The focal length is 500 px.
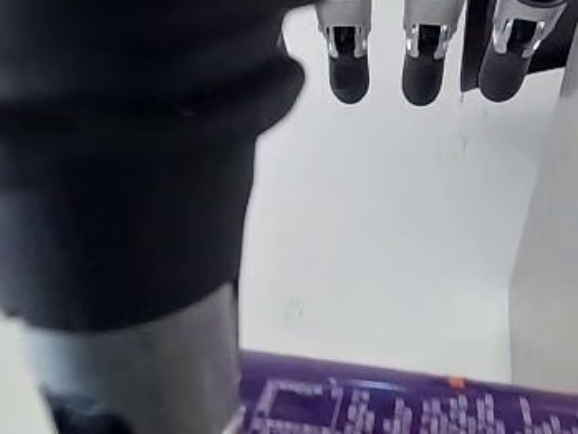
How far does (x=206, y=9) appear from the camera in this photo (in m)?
0.050

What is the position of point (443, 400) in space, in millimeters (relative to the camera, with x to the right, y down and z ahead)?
(36, 42, 115)

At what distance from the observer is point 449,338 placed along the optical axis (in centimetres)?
72.5

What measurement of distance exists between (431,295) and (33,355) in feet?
2.285

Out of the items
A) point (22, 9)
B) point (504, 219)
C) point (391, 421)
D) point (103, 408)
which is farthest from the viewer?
point (504, 219)

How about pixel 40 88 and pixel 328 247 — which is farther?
pixel 328 247

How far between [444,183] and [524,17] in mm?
554

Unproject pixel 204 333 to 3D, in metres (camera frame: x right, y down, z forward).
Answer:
(-0.011, 0.016, 0.070)

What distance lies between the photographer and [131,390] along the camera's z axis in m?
0.067

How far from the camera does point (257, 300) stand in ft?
2.491

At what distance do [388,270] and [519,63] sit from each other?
56.9 cm

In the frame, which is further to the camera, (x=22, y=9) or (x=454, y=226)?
(x=454, y=226)

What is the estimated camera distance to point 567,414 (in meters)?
0.108

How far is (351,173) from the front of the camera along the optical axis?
2.275 ft

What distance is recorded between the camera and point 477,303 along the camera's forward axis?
0.709 meters

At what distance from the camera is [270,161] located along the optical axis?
2.310 feet

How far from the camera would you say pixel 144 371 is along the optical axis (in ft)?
0.217

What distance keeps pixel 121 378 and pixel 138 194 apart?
0.025 metres

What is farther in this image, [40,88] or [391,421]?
[391,421]

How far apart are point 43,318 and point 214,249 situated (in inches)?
0.83

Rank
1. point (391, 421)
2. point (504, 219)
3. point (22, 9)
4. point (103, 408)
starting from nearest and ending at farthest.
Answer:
point (22, 9)
point (103, 408)
point (391, 421)
point (504, 219)

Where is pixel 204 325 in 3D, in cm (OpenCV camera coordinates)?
(-1.1, 1.4, 6.9)

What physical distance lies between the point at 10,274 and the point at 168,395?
0.024 metres
